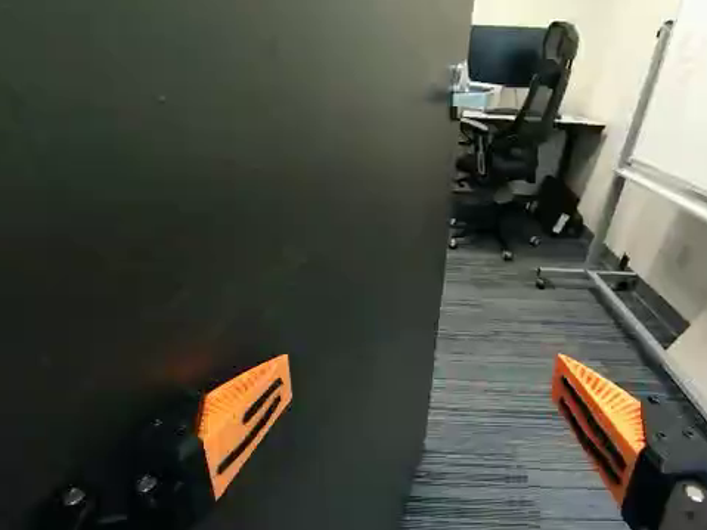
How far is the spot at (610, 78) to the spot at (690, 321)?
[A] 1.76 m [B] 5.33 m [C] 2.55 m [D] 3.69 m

A

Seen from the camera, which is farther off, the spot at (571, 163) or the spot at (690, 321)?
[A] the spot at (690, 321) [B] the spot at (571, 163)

B

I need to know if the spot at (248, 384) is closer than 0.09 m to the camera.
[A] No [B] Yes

A

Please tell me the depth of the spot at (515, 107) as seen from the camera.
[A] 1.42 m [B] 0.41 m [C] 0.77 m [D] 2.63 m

D

